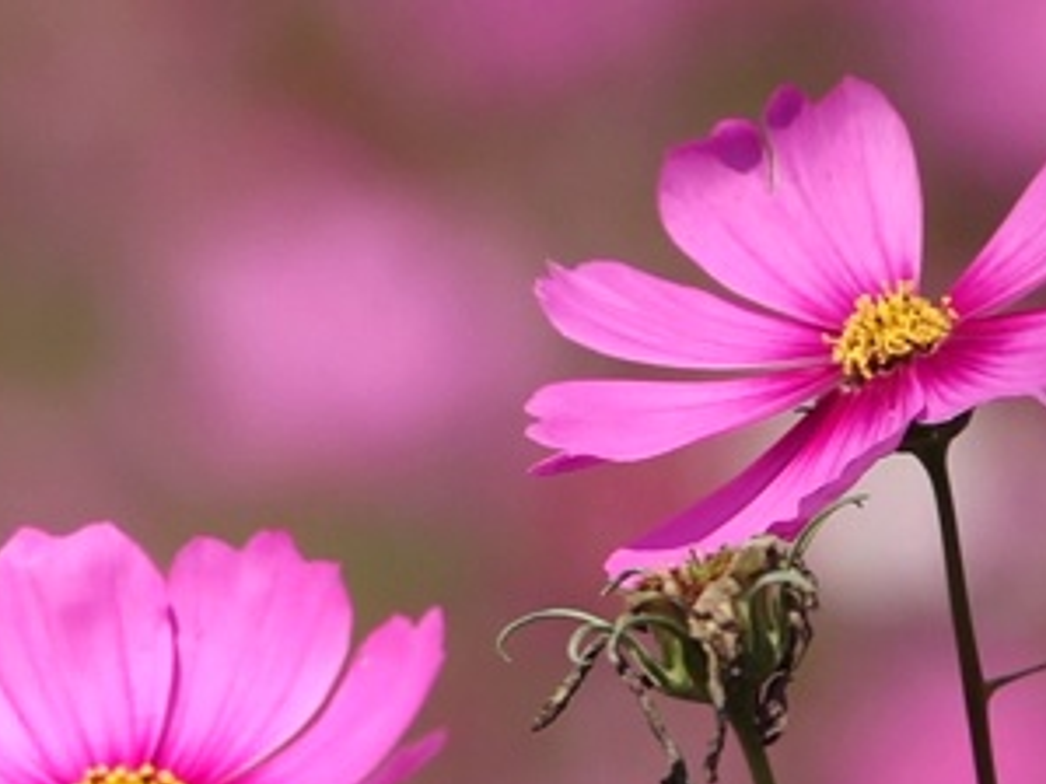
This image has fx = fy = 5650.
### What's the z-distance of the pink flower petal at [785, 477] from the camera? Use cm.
60.4cm

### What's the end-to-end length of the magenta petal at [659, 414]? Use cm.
3.4cm

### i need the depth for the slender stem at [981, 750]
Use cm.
56.1cm

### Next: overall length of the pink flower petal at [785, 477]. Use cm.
3.7cm

